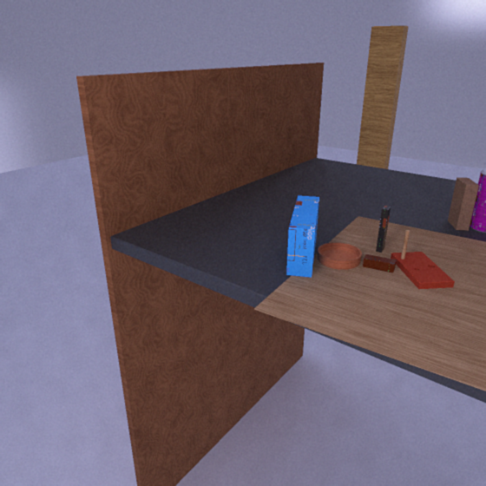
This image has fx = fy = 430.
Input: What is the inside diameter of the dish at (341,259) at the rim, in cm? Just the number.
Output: 7
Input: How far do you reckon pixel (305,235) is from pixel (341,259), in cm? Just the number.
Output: 12
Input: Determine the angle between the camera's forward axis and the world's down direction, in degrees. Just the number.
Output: 66
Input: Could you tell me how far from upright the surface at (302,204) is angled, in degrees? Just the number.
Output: 90
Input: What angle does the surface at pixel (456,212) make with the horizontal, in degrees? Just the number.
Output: 89
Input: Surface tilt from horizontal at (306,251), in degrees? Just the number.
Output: 90
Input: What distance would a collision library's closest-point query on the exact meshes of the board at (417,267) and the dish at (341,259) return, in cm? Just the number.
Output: 6
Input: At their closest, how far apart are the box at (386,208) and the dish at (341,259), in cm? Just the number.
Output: 4
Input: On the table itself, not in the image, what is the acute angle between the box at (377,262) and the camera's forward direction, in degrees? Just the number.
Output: 64
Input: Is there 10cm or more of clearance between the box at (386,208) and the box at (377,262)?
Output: Nope.
